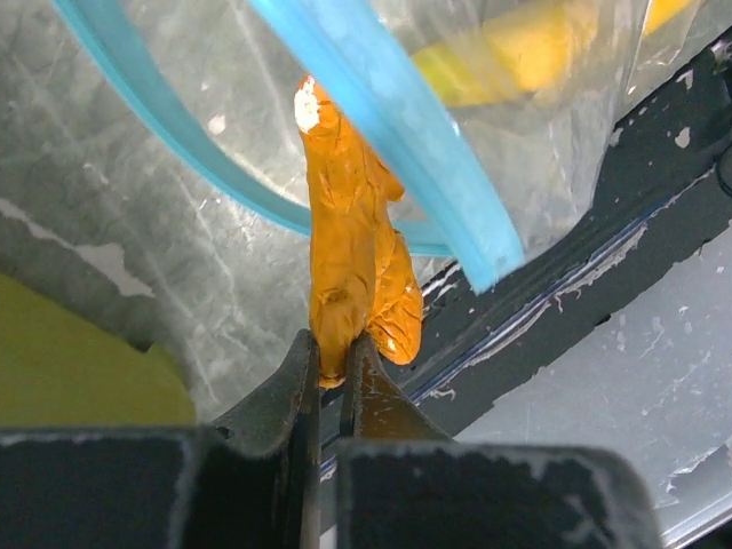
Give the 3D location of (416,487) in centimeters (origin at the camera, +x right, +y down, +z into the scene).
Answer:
(0.3, 1.4, 3.2)

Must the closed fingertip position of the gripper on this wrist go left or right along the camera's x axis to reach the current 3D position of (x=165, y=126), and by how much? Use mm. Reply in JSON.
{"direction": "left", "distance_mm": 47}

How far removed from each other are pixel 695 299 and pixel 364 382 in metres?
0.320

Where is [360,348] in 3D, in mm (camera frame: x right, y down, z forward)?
(-1, 18, 119)

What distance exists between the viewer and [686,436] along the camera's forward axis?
435mm

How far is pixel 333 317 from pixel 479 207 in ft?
0.167

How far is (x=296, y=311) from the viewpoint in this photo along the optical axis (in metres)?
0.261

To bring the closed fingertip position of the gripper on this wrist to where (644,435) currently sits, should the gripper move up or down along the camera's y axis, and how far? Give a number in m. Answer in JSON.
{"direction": "down", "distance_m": 0.118}

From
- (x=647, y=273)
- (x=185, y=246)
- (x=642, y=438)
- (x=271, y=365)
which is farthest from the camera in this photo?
(x=642, y=438)

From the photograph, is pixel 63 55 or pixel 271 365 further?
pixel 271 365

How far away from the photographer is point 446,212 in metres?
0.093

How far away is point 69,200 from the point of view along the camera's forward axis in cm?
20.2

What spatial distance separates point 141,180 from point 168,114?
0.269ft

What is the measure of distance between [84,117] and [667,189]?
11.30 inches

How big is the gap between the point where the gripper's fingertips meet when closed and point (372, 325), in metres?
0.010

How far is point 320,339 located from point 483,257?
0.047 meters

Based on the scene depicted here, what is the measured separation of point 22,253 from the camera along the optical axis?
0.209m

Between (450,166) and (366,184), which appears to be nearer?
(450,166)

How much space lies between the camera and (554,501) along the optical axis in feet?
0.103

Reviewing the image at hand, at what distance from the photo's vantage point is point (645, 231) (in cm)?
28.2

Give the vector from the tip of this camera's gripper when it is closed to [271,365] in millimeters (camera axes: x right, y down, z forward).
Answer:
(-46, 33, 129)

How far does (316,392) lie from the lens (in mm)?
92

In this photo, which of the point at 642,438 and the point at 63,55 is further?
the point at 642,438

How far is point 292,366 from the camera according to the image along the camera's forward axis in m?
0.107

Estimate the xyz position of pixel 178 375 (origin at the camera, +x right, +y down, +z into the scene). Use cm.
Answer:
(-9.9, 5.4, 26.0)

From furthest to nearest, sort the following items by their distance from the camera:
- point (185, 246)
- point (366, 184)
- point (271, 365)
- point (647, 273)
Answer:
point (647, 273) > point (271, 365) > point (185, 246) > point (366, 184)

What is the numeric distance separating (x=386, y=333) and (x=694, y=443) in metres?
0.437
